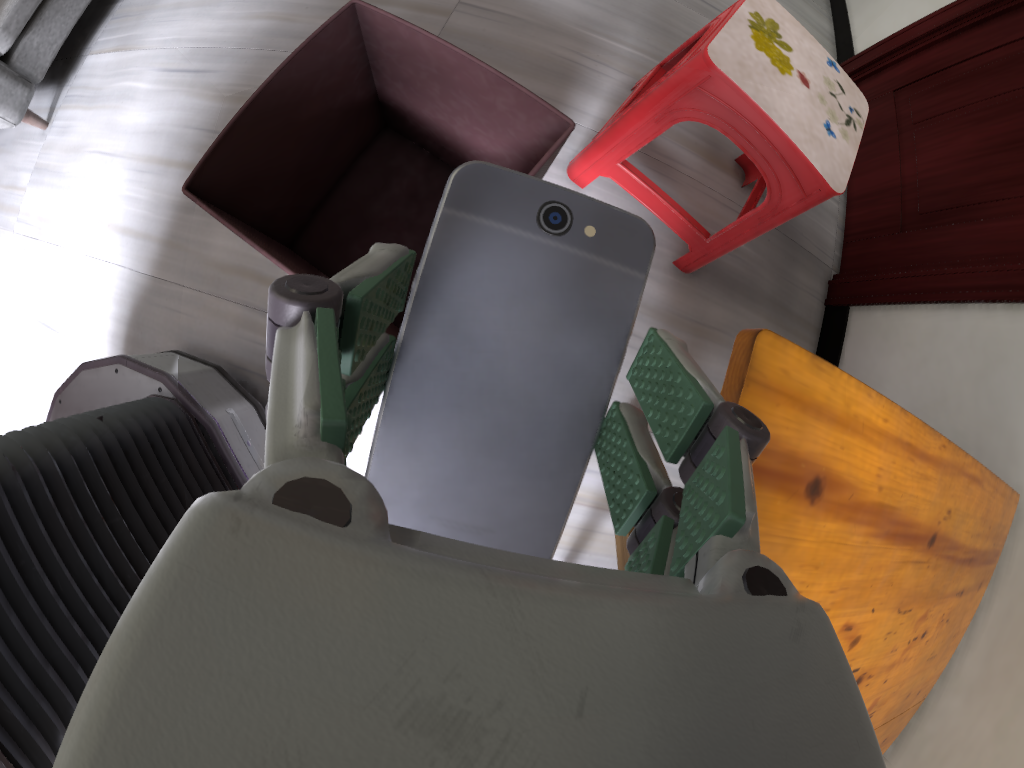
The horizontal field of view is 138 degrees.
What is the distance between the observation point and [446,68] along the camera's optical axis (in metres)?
0.46

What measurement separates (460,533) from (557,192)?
0.416ft

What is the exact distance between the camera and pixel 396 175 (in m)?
0.78

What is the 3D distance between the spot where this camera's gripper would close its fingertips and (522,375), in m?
0.01

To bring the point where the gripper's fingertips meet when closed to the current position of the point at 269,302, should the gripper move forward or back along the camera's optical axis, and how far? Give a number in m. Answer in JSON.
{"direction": "back", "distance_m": 0.056}

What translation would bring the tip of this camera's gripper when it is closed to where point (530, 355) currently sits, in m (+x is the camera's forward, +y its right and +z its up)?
(0.014, 0.006, 0.007)

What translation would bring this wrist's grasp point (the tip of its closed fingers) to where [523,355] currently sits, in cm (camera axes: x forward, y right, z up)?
(1.4, 0.4, 0.7)

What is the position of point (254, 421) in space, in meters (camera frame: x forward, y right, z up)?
(0.684, -0.475, -0.069)

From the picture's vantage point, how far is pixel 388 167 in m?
0.78

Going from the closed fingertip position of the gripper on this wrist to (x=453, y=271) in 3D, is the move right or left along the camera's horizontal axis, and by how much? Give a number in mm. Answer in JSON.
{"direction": "left", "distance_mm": 20}

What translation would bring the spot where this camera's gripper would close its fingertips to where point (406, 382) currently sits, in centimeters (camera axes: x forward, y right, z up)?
(1.1, -3.6, -0.2)

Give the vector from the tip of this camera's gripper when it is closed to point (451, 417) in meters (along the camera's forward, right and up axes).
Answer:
(0.014, -0.021, -0.014)

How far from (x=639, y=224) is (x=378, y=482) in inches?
5.16

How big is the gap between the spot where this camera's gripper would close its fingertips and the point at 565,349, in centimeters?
2.5

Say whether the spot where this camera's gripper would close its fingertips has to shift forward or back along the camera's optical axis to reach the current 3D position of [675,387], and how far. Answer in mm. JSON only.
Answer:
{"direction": "back", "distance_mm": 20}

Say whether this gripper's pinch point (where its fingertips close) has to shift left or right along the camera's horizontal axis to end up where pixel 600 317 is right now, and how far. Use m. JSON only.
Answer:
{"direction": "right", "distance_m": 0.030}

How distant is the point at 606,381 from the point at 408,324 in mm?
71

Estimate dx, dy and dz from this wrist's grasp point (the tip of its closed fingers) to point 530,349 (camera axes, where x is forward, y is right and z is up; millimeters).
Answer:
(13, 6, 9)

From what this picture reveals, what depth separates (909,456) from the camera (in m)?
0.22

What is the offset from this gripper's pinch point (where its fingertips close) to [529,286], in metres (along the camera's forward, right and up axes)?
(0.010, 0.006, 0.030)
